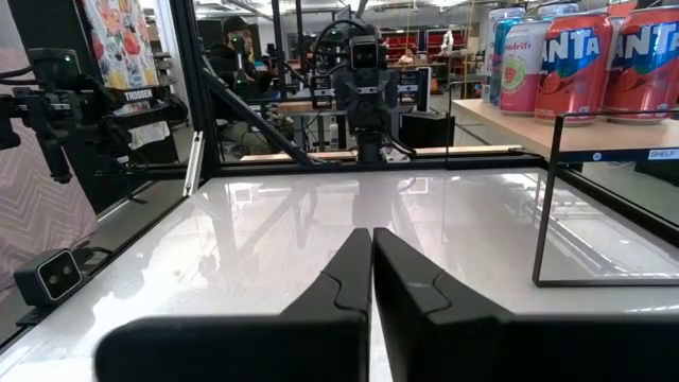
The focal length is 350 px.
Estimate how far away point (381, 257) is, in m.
0.088
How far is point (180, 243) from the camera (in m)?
0.494
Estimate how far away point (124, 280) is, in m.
0.411
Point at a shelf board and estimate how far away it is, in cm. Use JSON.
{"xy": [623, 142], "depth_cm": 32.5}
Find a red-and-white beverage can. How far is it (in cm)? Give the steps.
Location: (522, 58)
Edge pixels: (512, 113), (529, 21)
Apparent size = √((529 - 512)² + (113 - 21)²) = 94 px
Physical size ≈ 11.6 cm
Depth = focal length · physical size / apparent size = 350 · 11.6 / 94 = 43.2 cm
